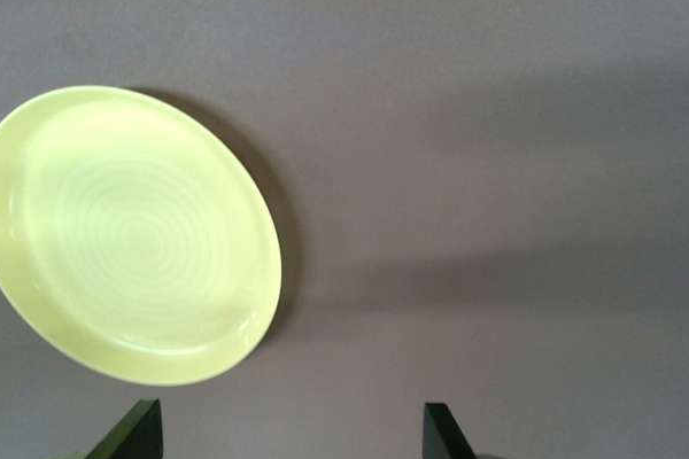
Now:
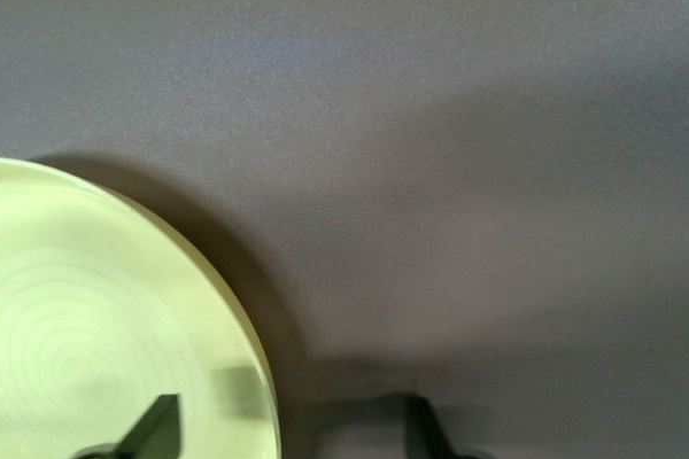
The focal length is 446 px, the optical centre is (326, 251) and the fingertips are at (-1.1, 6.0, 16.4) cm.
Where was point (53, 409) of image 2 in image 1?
[114, 261]
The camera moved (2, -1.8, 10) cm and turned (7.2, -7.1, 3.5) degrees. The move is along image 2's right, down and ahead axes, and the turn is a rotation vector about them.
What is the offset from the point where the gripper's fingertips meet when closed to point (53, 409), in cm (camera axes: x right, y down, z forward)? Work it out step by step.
Same point in image 1: (114, 261)
Lens distortion: small
With the camera's turn undone = (114, 261) rotated by (-7.2, 7.1, -3.5) degrees = (179, 327)
Disparity in x = 179 − 53 = 126 px
Pixels from centre = 179 − 326 = -147 px
Depth = (focal length × move right − pixels from centre × move ahead) ÷ disparity = (446 × 2 − (-147) × 10) ÷ 126 = (892 − (-1470)) ÷ 126 = 2362 ÷ 126 = 18.7 cm
Right of the camera ≈ -11.6 cm
Down from the camera ≈ 6.7 cm
Offset = (right, down, depth) − fingertips = (-11.6, 6.7, 18.7) − (-1.1, 6.0, 16.4) = (-10.5, 0.7, 2.3) cm
Between the fingers? no
